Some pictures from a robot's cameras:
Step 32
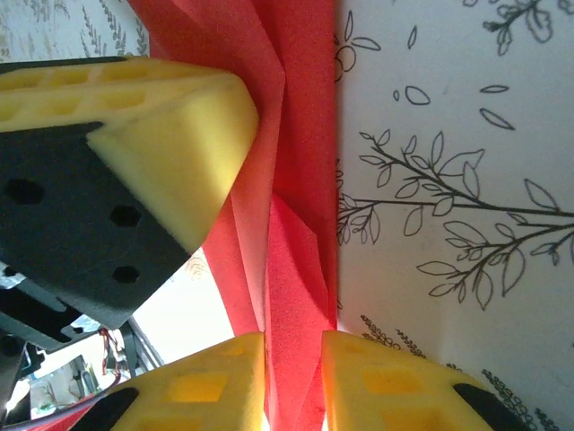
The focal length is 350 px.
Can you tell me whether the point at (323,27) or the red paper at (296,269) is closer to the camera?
The point at (323,27)
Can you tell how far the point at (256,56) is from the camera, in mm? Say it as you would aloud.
Eighty-three millimetres
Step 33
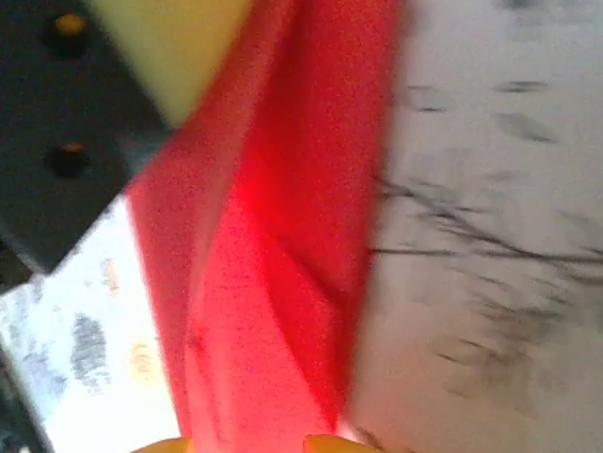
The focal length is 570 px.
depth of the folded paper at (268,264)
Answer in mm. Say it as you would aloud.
One hundred two millimetres
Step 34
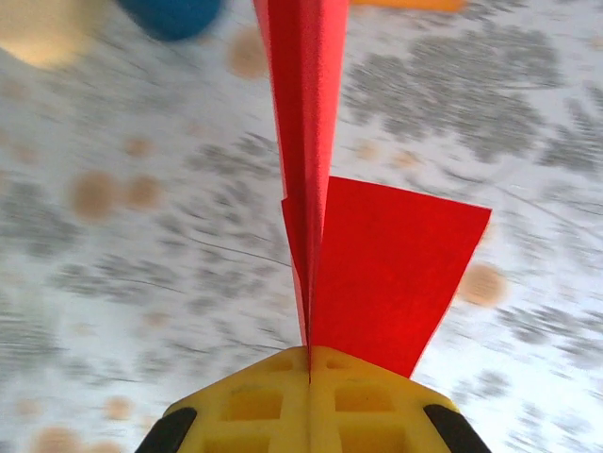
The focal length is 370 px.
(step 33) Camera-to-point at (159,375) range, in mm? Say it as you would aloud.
One hundred sixty-one millimetres
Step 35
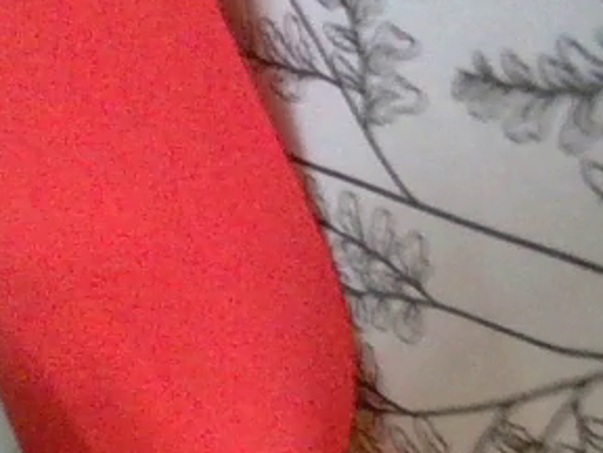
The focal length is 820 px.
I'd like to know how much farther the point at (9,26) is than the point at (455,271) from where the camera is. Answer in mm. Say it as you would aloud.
Thirty-three millimetres
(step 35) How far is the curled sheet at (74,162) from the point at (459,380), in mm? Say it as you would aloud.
Fifty-four millimetres
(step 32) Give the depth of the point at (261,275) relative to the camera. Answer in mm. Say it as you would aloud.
One hundred four millimetres
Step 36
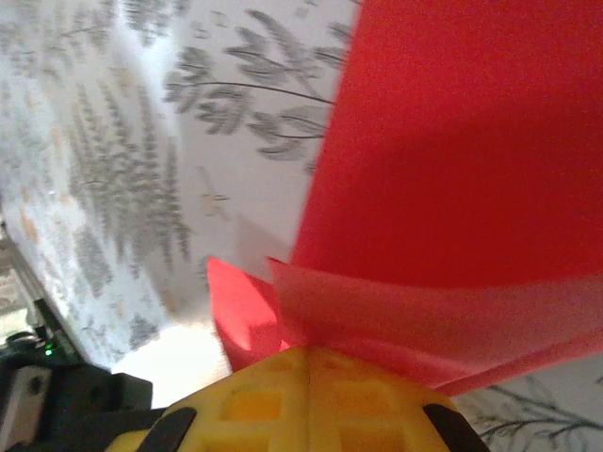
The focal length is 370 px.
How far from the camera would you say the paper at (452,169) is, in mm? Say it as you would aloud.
Sixty-one millimetres
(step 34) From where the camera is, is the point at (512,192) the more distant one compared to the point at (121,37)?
No
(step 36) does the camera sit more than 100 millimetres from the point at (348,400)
No
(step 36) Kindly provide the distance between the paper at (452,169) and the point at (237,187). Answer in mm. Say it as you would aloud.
Seventy-one millimetres
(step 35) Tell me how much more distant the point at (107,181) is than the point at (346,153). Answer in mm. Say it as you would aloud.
Twenty-four millimetres
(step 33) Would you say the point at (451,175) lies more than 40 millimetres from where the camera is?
Yes
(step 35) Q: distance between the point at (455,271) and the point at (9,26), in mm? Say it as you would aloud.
Sixty-four millimetres
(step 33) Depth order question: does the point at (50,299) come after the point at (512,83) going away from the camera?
Yes
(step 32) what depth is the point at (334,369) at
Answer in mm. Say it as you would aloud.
Seventy millimetres
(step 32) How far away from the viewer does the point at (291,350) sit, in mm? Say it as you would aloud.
One hundred two millimetres
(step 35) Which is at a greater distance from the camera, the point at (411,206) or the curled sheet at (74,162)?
The curled sheet at (74,162)
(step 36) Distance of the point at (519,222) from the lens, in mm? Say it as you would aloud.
Fifty-six millimetres
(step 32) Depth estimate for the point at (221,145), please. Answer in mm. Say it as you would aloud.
Eighty-two millimetres
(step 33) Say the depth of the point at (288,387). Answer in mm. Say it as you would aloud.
One hundred three millimetres
